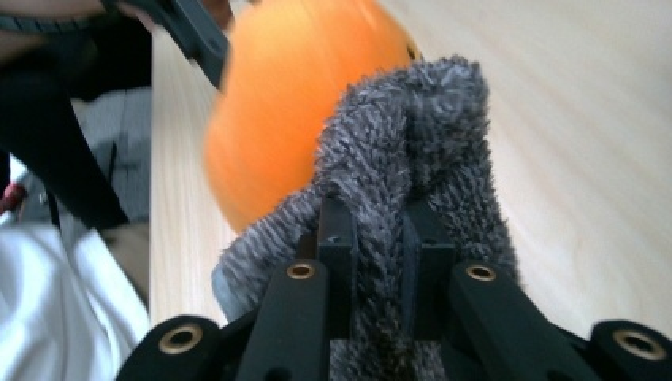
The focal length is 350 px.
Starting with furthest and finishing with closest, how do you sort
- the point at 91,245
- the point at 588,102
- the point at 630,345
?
the point at 91,245 → the point at 588,102 → the point at 630,345

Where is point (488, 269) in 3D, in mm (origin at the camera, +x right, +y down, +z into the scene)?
(31, 16, 69)

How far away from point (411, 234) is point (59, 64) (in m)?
0.39

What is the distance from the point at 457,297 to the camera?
0.07 metres

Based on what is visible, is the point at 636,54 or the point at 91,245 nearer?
the point at 636,54

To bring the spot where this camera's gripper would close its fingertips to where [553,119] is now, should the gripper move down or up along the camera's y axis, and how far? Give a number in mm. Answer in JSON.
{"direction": "up", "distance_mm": 59}

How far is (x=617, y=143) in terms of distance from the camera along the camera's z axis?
0.23 metres

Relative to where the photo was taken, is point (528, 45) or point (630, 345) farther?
point (528, 45)

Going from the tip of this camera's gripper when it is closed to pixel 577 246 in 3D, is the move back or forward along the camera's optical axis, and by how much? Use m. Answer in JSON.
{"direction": "forward", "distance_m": 0.082}

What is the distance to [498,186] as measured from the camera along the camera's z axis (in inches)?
8.91

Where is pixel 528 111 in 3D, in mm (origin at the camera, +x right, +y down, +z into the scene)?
(148, -60, 263)

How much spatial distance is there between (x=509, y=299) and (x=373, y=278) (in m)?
0.03

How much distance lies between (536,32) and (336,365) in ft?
1.18

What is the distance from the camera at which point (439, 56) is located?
32.2 centimetres

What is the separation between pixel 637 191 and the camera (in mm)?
210

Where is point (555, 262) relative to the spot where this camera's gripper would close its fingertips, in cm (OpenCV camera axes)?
(11.3, 3.4, 7.8)

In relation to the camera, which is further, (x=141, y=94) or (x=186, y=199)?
(x=141, y=94)

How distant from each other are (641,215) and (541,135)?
3.05 inches

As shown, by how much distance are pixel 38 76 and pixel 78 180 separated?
0.18 metres

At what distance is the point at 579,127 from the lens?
0.808 feet

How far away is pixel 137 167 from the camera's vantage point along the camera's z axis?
1.32 metres

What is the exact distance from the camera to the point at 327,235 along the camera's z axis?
74 mm

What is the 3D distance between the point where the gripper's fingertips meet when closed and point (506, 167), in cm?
16.5

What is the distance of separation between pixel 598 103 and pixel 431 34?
0.16 meters

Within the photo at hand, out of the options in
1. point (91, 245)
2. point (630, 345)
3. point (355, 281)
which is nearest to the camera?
point (630, 345)

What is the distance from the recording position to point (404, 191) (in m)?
0.09

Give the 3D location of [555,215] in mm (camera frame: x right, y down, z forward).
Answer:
(133, 15, 208)
